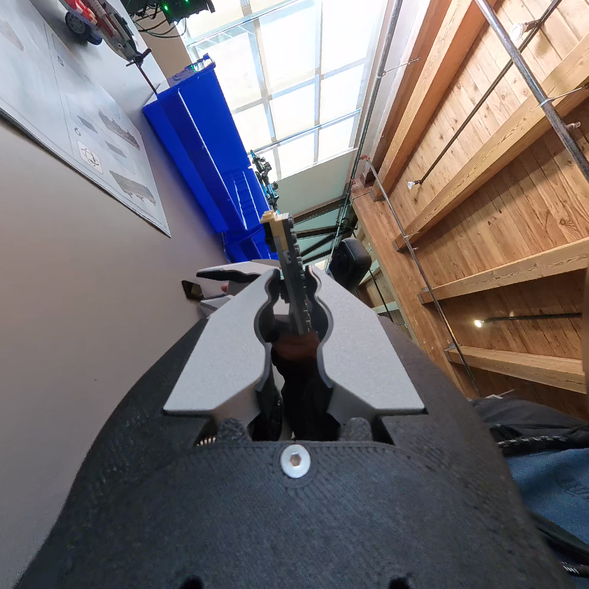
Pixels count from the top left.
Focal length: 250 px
When the spot at pixel (38, 265) and the spot at pixel (381, 12) are compared by camera distance, the farther is the spot at pixel (381, 12).
Relative to the camera, the spot at pixel (577, 174) sits at a depth of 2.1 m.
The distance from the camera to the spot at pixel (567, 119) comes out to 2.0 m.
The distance from the camera to the spot at pixel (536, 414) comes out to 0.3 m.
The z-distance from the camera to the spot at pixel (437, 262) is 4.5 m.
The spot at pixel (577, 174) and the spot at pixel (38, 265) are 3.4 m apart.
